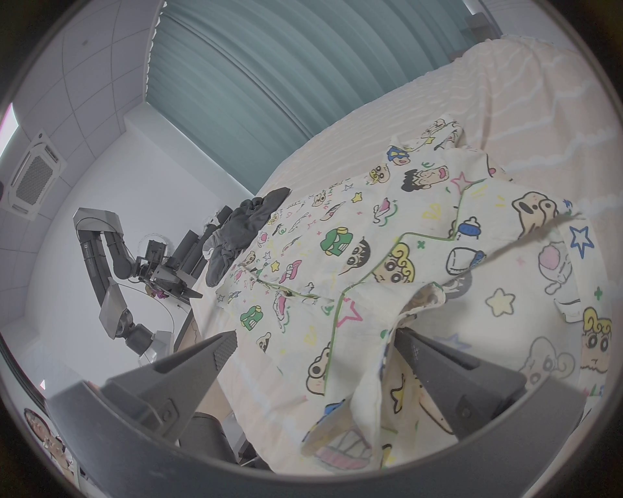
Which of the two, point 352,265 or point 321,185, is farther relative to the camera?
point 321,185

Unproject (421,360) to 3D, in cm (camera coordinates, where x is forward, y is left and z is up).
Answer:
(6.3, -5.4, -5.4)

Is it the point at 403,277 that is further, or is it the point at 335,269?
the point at 335,269

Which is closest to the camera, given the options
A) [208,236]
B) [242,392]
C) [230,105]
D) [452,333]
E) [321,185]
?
[452,333]

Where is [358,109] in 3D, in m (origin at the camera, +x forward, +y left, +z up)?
(0.890, -0.313, 0.919)

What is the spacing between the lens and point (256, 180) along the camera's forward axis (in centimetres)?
240.6

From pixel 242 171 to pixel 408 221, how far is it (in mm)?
2695

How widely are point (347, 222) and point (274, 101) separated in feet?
5.920

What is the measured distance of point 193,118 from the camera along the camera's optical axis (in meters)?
1.644

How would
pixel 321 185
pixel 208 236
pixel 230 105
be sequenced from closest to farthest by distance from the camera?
pixel 321 185
pixel 230 105
pixel 208 236

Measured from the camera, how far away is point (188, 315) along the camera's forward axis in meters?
2.089

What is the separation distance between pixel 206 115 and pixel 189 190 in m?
1.098

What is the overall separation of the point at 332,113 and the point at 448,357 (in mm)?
1755

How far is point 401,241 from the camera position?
0.485ft

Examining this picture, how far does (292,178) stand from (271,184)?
36.1cm

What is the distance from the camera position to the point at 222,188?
7.879 feet

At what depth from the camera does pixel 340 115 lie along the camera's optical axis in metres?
1.252

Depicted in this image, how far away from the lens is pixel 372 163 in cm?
31.2

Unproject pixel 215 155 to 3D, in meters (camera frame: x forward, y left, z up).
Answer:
(2.166, 1.455, 1.431)

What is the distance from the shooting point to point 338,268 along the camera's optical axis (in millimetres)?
215

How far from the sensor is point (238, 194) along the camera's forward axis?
2557 millimetres

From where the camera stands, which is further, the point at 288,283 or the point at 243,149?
the point at 243,149

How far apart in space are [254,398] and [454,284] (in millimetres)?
253
